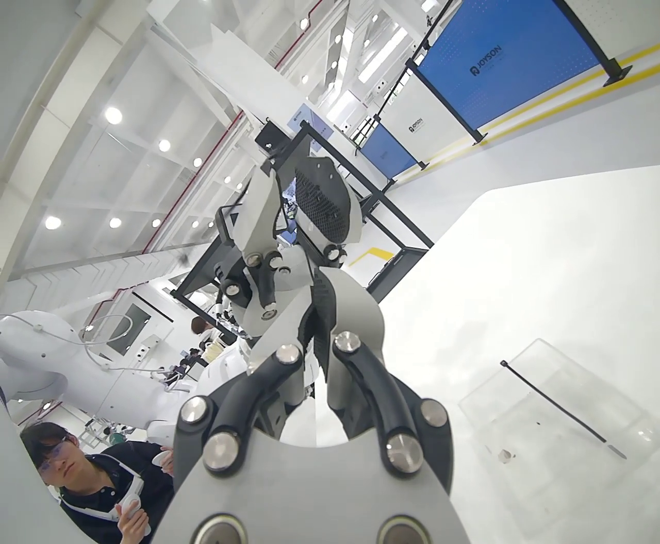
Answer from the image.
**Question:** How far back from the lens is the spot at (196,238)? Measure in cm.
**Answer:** ~542.4 cm

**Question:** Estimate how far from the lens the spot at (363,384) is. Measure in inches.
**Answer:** ~2.9 in

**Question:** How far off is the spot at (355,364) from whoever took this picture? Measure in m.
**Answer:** ~0.078 m

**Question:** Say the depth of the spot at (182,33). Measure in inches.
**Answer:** ~88.3 in

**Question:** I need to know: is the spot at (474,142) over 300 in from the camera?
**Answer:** no

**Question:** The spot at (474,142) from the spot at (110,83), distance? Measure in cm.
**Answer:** ~399.4 cm

